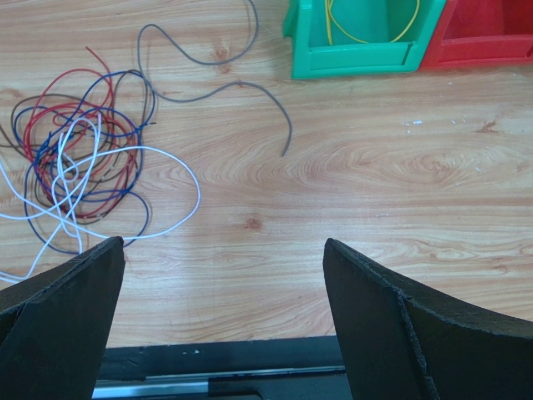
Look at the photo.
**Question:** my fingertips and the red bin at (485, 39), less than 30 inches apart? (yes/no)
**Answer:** Yes

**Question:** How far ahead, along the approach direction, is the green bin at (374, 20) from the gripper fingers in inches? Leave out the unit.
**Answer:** 11.8

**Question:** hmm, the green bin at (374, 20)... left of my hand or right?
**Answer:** right

